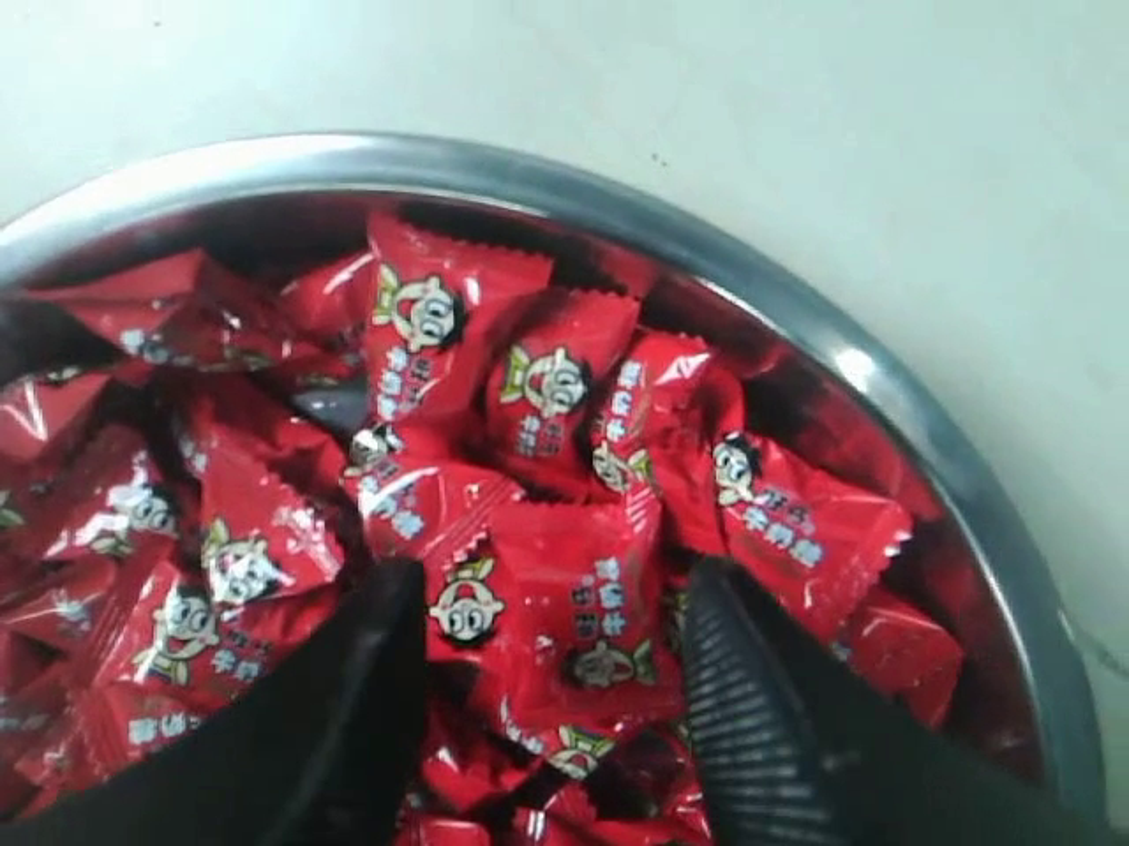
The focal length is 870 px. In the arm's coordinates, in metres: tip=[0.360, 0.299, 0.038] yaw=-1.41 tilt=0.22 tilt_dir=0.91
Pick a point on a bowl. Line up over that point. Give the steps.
Bowl: pixel (284, 198)
Going straight down, the gripper lands at: (582, 532)
Gap right in the picture ≈ -0.047 m
Gap up in the picture ≈ 0.056 m
Picture right, in the arm's axes = (cos(yaw), sin(yaw)) = (cos(-1.41), sin(-1.41)) = (0.160, -0.987)
Picture up, in the arm's axes = (-sin(yaw), cos(yaw)) = (0.987, 0.160)
Move = gap right × picture right + gap up × picture up = -0.047 × (0.160, -0.987) + 0.056 × (0.987, 0.160) = (0.048, 0.055) m
New position = tip + move = (0.360, 0.299) + (0.048, 0.055) = (0.408, 0.354) m
Distance to move = √(0.048² + 0.055²) = 0.073 m
Lined up to begin with (within 0.02 m)? 0.073 ≥ 0.02, so no
